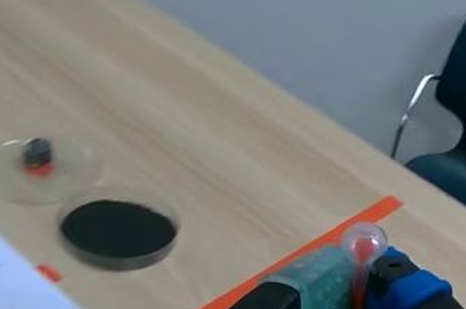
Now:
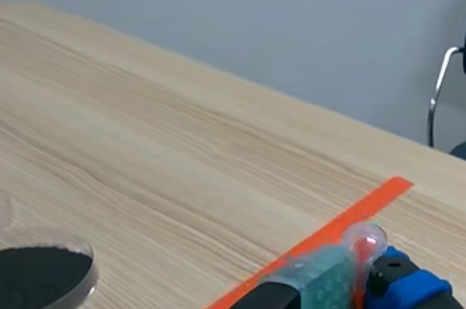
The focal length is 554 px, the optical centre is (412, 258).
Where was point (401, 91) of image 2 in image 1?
[375, 98]
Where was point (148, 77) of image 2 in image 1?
[189, 62]
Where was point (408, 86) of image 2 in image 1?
[382, 95]
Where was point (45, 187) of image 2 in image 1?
[121, 151]
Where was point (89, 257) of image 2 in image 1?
[168, 219]
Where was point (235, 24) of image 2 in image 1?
[239, 5]
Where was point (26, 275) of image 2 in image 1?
[123, 224]
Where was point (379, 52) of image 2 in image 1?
[363, 61]
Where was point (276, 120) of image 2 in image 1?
[298, 126]
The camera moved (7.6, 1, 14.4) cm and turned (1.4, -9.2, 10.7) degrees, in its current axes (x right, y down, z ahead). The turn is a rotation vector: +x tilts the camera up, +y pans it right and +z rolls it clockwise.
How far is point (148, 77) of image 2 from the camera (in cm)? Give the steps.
In image 1: (189, 62)
Lens distortion: small
With the camera's turn undone = (189, 62) rotated by (-1.4, 9.2, -10.7) degrees = (259, 121)
Shift in x = 259 - 148 = 111 px
Pixels from centre = 259 - 412 = -153 px
Depth = (focal length * move right - pixels from centre * move ahead) / shift = (554 * 7.6 - (-153) * 14.4) / 111 = (4210.4 - (-2203.2)) / 111 = 6413.6 / 111 = 57.8 cm
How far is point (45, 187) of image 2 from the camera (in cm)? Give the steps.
In image 1: (121, 151)
Lens distortion: too large to triangulate
Depth: about 41.2 cm
